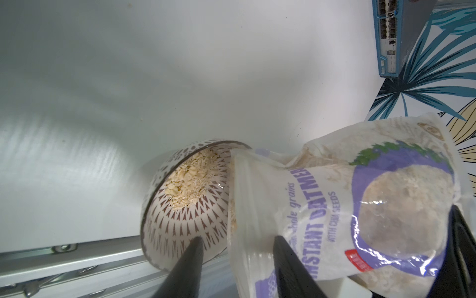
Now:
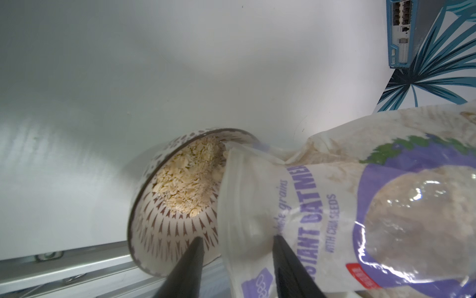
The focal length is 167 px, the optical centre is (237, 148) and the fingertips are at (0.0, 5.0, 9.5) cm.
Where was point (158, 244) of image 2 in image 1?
[165, 243]
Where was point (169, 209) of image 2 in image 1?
[174, 211]
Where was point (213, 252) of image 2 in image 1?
[214, 250]
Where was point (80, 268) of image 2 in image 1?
[93, 260]
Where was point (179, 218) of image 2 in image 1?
[183, 220]
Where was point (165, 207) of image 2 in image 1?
[170, 210]
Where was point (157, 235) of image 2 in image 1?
[164, 235]
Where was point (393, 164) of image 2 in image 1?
[375, 165]
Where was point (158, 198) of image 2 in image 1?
[164, 202]
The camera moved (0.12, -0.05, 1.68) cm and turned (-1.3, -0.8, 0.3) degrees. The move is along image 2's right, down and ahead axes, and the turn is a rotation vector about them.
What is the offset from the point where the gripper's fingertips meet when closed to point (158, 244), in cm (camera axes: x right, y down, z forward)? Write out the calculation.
In image 1: (165, 243)
Lens distortion: small
Corrected for the turn = (165, 243) rotated by (1.3, 0.8, -0.3) degrees = (169, 238)
Parallax in x = 169 - 158 = 11 px
Pixels from centre = 169 - 237 = -68 px
Depth = (focal length * move right - pixels from centre * move ahead) / parallax = (167 * 0.12 - (-68) * 1.68) / 11 = (20.04 - (-114.24)) / 11 = 134.28 / 11 = 12.2 cm
Right of the camera ~ -5.8 cm
Down from the camera ~ 6.6 cm
Offset = (right, down, depth) - fingertips = (-5.8, 6.6, 12.2) - (0.0, 5.0, 9.5) = (-5.8, 1.6, 2.7) cm
Is that point where the fingertips would close? no
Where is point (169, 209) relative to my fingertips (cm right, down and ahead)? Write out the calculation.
In image 1: (174, 211)
Lens distortion: small
Corrected for the turn = (174, 211) rotated by (1.3, 0.8, -0.3) degrees = (177, 207)
Parallax in x = 177 - 169 = 8 px, too small to triangulate
Depth by eye ~ 14.7 cm
Right of the camera ~ -6.0 cm
Down from the camera ~ 5.0 cm
Offset = (right, down, depth) - fingertips = (-6.0, 5.0, 14.7) - (0.0, 5.0, 9.5) = (-6.0, 0.0, 5.2) cm
Is that point where the fingertips would close? no
